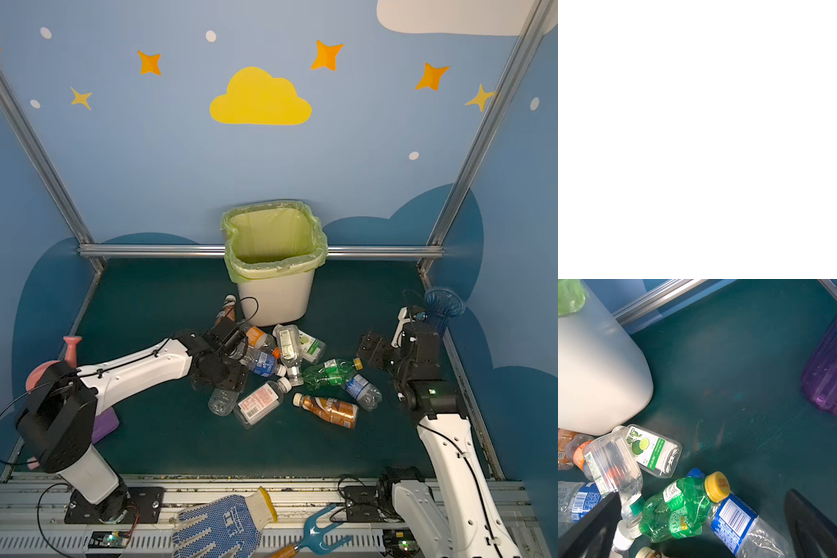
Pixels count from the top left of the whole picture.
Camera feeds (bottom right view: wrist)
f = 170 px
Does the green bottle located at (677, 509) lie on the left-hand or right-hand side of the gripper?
Left, no doubt.
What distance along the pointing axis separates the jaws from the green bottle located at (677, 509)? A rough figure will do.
9 centimeters more.
